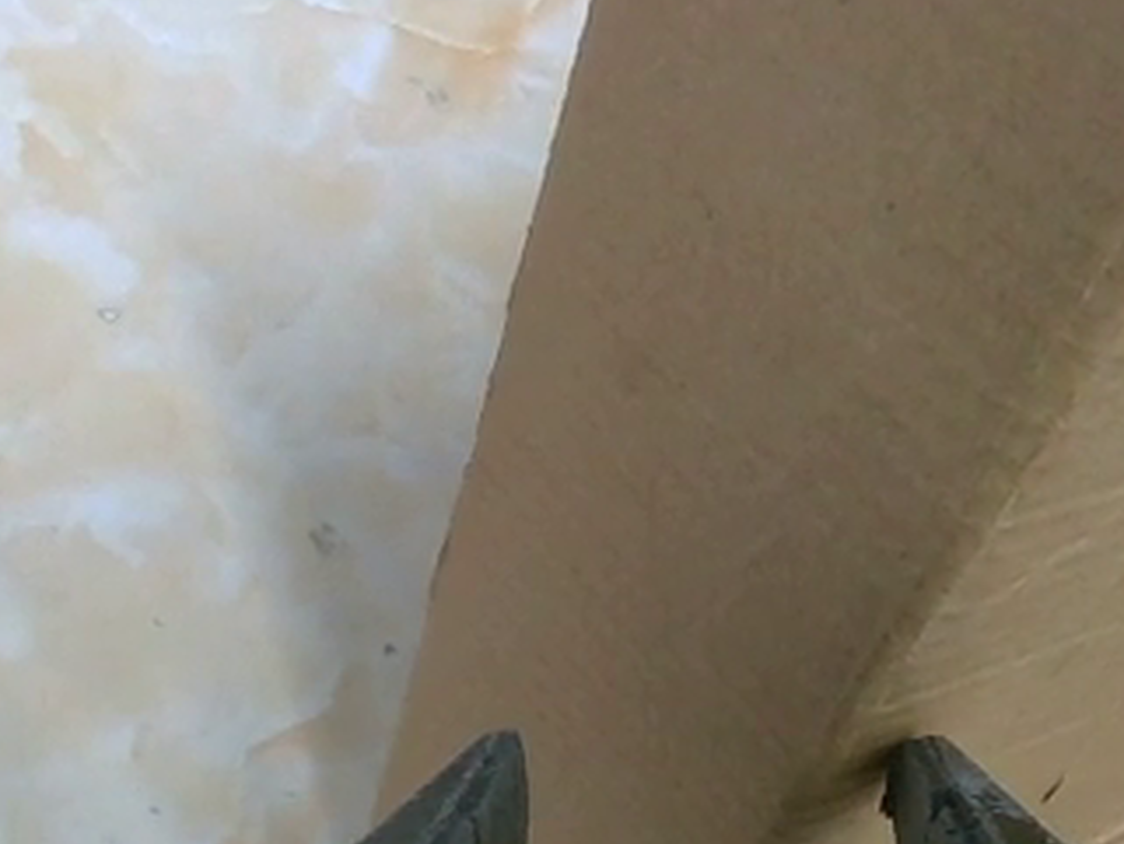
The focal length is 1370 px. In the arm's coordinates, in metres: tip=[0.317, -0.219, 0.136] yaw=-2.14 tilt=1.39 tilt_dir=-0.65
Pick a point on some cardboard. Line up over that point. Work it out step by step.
Cardboard: at (985, 218)
Going straight down, the gripper lands at: (700, 796)
Error right in the image ~ -0.001 m
Error up in the image ~ 0.028 m
Image right, in the arm's axes = (cos(yaw), sin(yaw)) = (cos(-2.14), sin(-2.14)) = (-0.539, -0.842)
Image up, in the arm's axes = (-sin(yaw), cos(yaw)) = (0.842, -0.539)
Move = error right * image right + error up * image up = -0.001 * (-0.539, -0.842) + 0.028 * (0.842, -0.539) = (0.024, -0.014) m
New position = tip + move = (0.317, -0.219) + (0.024, -0.014) = (0.341, -0.233) m
Length of the move = sqrt(0.024**2 + (-0.014)**2) = 0.028 m
Lined up before the move (within 0.02 m)? 0.028 >= 0.02, so no
